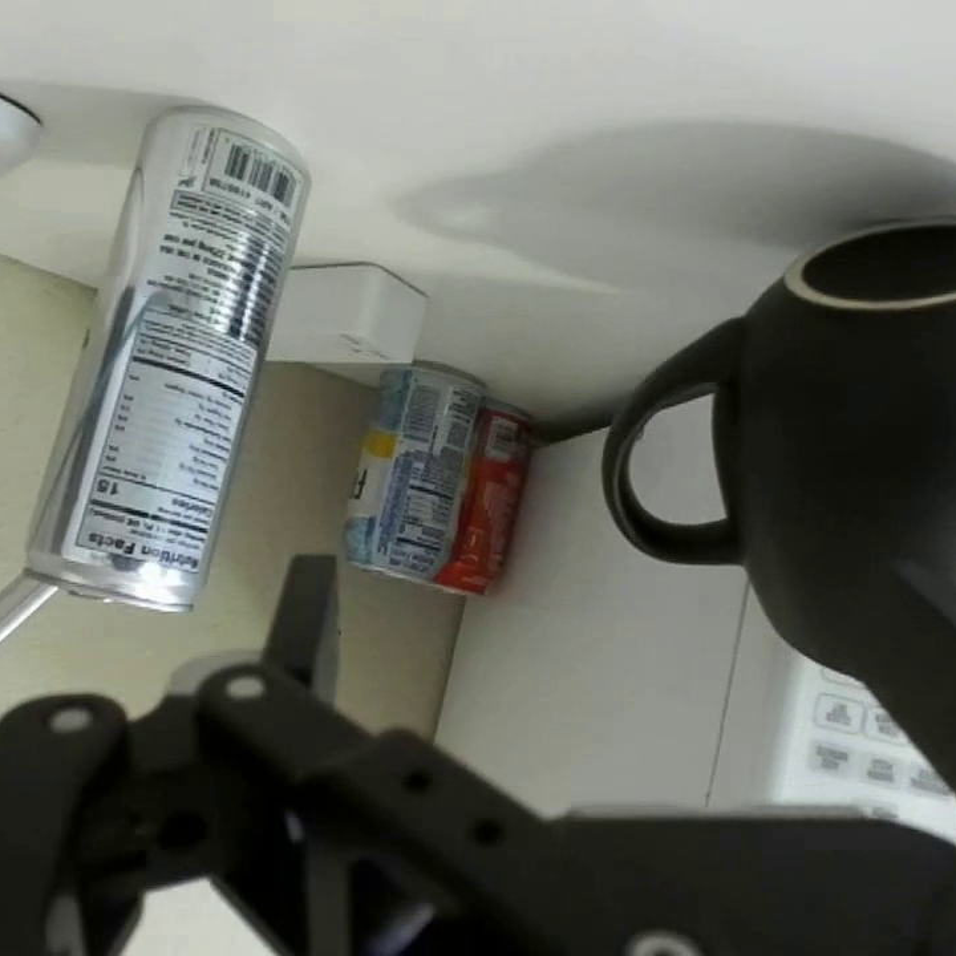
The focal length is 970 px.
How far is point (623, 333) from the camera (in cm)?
42.1
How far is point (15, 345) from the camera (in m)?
0.556
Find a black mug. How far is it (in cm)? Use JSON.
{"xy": [916, 376], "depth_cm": 22.1}
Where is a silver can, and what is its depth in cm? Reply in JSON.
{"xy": [209, 227], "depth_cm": 29.6}
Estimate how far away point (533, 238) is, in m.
0.341
